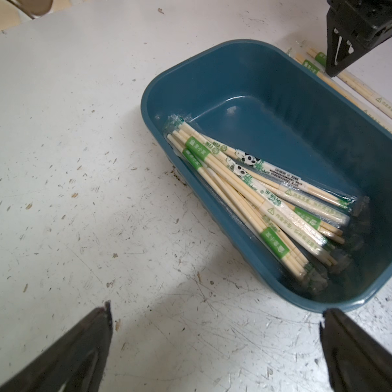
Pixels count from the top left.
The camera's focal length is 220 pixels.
| the paired disposable chopsticks seen at 254,196 offset from fingertips along pointing direction (centimetres) | 13.9 |
| the paired disposable chopsticks seen at 254,196 offset from gripper (L/R) (centimetres) | 3.7 right |
